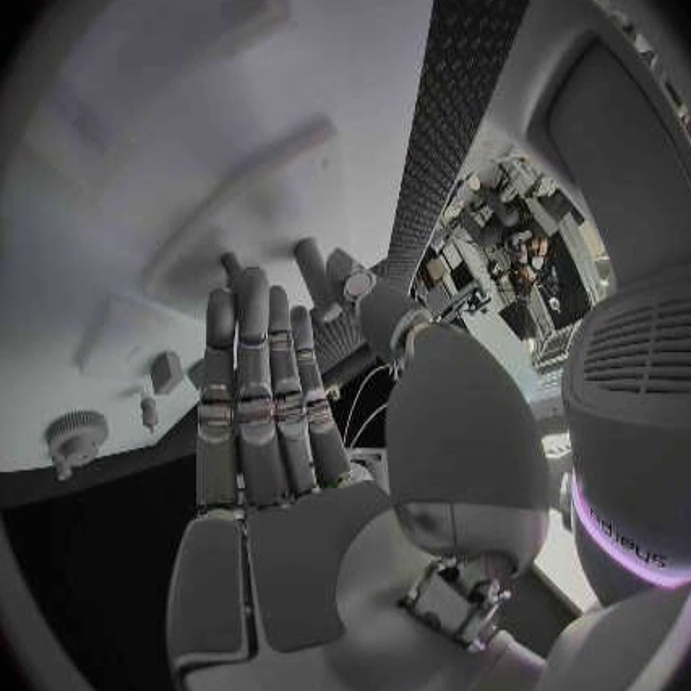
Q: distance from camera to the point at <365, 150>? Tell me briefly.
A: The range from the camera to the point at <365, 150> is 4.0 inches.
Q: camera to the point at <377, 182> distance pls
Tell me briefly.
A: In camera coordinates, the point at <377, 182> has a depth of 5.0 inches.
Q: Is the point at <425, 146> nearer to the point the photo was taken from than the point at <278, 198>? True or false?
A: False
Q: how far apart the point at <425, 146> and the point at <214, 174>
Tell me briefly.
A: Between the point at <425, 146> and the point at <214, 174>, the distance is 5.3 inches.
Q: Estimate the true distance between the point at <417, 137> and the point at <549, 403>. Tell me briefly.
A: Measured point to point, the point at <417, 137> and the point at <549, 403> are 154.0 inches apart.
